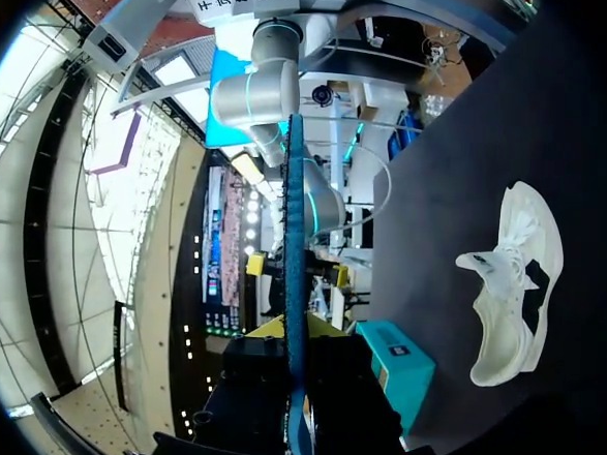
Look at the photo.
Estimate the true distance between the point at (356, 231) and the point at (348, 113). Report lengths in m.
Roughly 1.82 m in a straight line.
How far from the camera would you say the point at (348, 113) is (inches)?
The depth is 108 in.
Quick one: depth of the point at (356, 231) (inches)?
Roughly 135 in from the viewpoint.
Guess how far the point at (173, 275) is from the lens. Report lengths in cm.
Roughly 496 cm from the viewpoint.
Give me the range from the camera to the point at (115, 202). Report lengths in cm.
It's roughly 351 cm from the lens.
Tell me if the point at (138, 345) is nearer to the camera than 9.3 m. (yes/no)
yes
